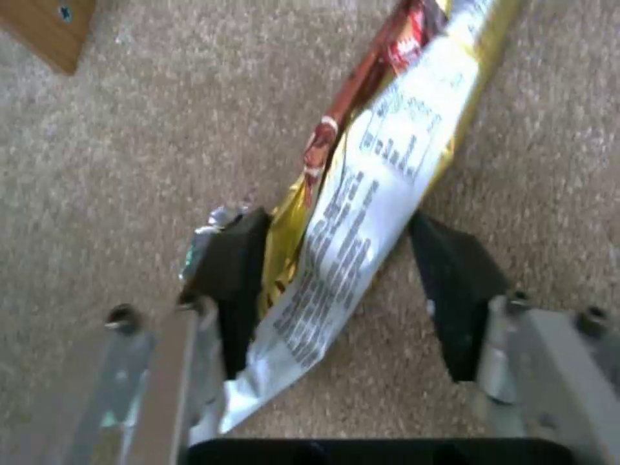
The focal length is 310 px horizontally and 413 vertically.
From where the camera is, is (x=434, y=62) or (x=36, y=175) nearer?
(x=434, y=62)

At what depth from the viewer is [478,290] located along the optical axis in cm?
8.2

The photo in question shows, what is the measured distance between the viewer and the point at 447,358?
9.5 centimetres

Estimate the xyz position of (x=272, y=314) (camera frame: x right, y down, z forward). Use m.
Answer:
(-0.015, 0.025, 0.123)

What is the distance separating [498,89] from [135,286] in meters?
0.181

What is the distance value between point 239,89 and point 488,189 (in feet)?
0.395

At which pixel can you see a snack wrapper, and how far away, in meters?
(368, 213), 0.119 meters

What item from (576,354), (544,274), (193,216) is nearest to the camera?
(576,354)

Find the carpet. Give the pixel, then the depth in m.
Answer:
[128,141], 0.164 m

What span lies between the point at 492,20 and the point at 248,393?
14.8 cm

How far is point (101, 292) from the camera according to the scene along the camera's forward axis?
15.3cm

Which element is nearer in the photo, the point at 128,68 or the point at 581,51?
the point at 581,51

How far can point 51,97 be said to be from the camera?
0.177m

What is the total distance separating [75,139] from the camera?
0.558 ft

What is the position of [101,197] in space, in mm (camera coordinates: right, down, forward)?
(-109, -13, 162)

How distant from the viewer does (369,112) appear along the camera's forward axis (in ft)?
0.407

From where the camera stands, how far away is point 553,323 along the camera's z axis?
0.228 feet

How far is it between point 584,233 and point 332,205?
0.326ft

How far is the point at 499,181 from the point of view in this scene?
0.426ft
